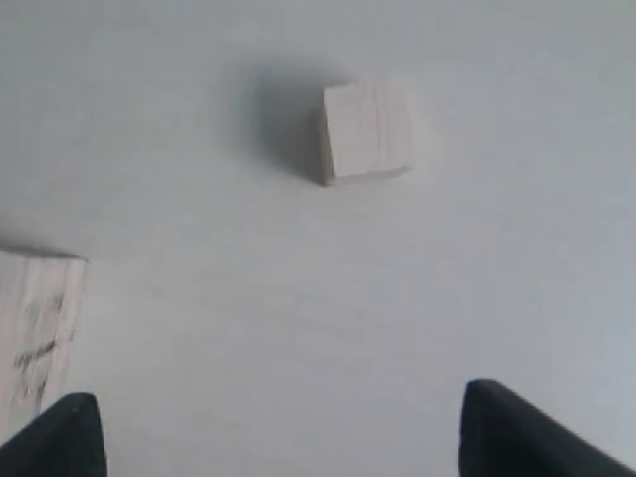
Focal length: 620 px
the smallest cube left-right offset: right 43 mm
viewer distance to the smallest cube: 286 mm
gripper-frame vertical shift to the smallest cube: up 34 mm
